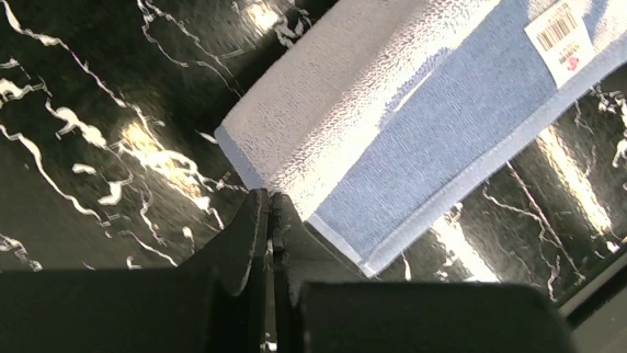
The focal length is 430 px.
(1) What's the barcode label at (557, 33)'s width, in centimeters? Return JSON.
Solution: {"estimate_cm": 3.4}
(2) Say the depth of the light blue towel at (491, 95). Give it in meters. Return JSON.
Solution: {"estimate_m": 0.262}
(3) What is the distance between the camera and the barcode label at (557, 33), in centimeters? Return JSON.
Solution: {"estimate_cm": 25.6}
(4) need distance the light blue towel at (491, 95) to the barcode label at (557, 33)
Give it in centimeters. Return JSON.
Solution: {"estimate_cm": 5.3}
